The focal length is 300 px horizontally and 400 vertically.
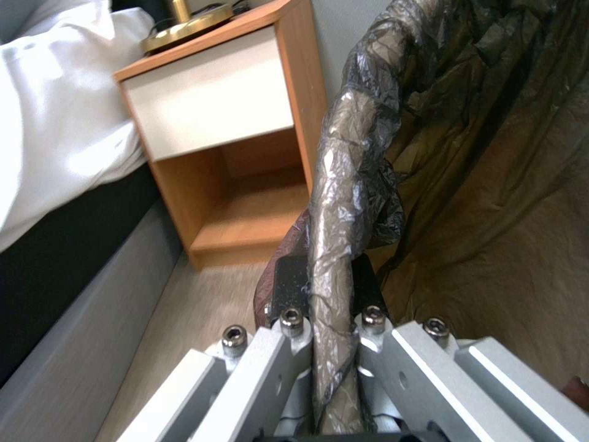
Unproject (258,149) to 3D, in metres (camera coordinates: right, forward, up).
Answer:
(-0.107, 0.921, 0.170)

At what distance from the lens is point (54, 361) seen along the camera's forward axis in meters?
0.482

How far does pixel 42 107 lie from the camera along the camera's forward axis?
1.652ft

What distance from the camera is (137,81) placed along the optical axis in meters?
0.608

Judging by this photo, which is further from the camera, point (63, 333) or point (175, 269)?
point (175, 269)

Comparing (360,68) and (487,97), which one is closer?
(360,68)

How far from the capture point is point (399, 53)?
0.125 meters

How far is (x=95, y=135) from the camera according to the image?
0.588 meters

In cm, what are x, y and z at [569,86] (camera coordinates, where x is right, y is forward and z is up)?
(15.6, 16.9, 5.8)

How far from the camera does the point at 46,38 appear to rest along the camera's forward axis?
1.743ft

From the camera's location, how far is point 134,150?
653 mm

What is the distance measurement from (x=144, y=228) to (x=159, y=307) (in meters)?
0.147

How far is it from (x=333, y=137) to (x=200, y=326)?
61.4 cm

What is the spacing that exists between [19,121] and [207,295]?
0.426 meters

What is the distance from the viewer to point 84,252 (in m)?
0.561

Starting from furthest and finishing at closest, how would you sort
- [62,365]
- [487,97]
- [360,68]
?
1. [62,365]
2. [487,97]
3. [360,68]

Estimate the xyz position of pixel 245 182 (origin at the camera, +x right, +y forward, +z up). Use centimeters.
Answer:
(-15.1, 93.7, 9.7)

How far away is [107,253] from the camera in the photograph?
23.87 inches

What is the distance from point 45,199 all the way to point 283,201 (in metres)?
0.496

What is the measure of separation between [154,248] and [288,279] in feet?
2.250

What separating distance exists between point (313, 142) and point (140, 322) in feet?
1.580

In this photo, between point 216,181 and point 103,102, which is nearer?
point 103,102

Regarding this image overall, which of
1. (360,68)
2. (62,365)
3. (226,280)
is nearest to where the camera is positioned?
(360,68)
